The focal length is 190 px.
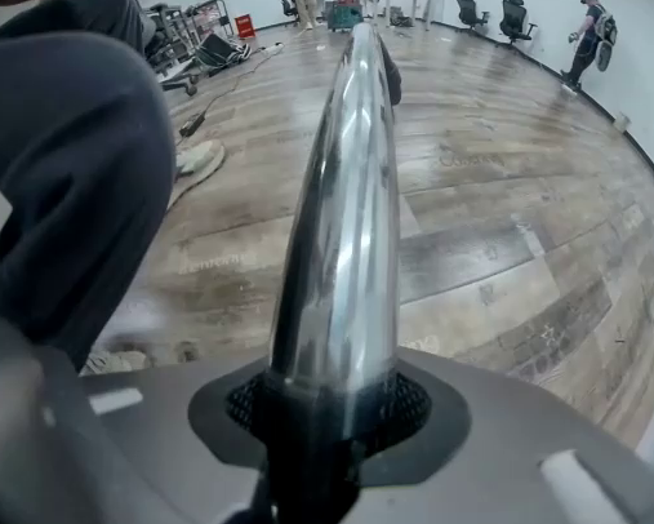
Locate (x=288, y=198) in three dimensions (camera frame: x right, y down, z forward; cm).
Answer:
(-7.8, -12.7, 37.3)

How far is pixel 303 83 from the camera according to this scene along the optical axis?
62.4 centimetres

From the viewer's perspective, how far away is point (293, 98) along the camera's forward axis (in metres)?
0.563

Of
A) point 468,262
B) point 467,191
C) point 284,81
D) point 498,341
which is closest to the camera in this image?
point 498,341

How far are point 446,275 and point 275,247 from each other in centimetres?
29.2

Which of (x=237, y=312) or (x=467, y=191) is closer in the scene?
(x=237, y=312)

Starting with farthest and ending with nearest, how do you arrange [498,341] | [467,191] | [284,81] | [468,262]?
[284,81] → [467,191] → [468,262] → [498,341]

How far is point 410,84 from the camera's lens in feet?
1.910

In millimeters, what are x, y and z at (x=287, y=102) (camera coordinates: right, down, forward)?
(-148, -557, 553)

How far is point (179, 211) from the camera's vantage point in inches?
15.58

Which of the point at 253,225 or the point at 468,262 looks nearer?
the point at 468,262

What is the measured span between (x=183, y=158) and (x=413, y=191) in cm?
53.4

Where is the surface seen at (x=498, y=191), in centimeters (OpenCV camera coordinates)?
(39.2, -15.6, 33.4)

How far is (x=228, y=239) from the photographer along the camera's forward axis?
34.9 cm

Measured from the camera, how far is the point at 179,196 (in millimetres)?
416

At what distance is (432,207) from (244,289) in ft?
1.220

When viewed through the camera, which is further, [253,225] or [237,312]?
[253,225]

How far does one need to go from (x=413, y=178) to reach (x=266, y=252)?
1.085 ft

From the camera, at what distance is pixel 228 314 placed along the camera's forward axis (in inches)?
11.59

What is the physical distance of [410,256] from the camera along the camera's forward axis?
0.985ft

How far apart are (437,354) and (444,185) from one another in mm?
328

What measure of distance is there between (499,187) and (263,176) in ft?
1.818

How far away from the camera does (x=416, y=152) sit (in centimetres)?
39.7
